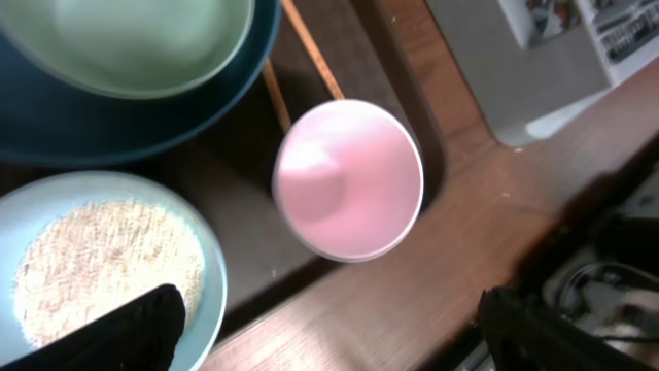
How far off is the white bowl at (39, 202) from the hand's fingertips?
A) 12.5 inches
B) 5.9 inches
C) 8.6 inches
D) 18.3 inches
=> B
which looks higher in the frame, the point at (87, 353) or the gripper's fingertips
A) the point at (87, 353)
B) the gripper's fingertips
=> B
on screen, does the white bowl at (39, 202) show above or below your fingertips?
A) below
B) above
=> B
